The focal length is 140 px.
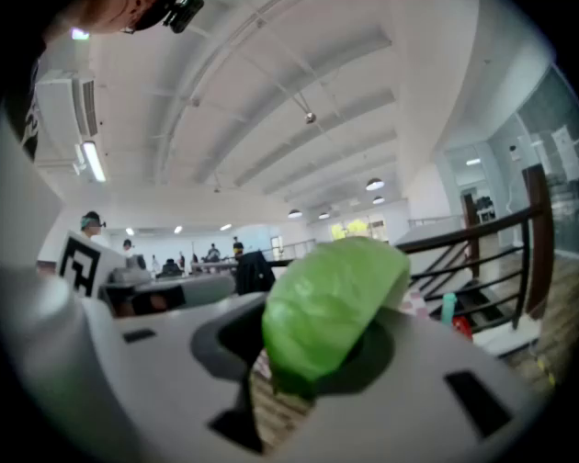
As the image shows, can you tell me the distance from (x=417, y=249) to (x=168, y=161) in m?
4.309

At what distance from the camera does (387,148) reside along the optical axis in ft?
11.542

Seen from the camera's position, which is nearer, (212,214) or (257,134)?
(257,134)

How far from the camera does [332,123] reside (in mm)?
2723

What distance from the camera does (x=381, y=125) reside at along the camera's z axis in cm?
270.7

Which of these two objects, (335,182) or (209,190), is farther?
(335,182)

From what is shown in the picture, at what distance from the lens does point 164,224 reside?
310.3 centimetres

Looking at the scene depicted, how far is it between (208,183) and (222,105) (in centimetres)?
278.4

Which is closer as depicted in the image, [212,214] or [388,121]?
[388,121]

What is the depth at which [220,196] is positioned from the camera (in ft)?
14.436

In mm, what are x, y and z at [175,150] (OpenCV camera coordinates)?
(-2610, -1848, 2359)

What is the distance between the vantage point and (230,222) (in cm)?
455.6

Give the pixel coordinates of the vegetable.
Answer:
[329,303]

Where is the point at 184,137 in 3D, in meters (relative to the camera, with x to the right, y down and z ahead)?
(-2.211, -1.958, 2.133)

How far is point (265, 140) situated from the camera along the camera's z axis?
3085mm

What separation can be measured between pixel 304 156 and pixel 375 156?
8.350ft

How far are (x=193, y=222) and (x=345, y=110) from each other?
5.033m

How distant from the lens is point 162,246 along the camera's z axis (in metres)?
3.725
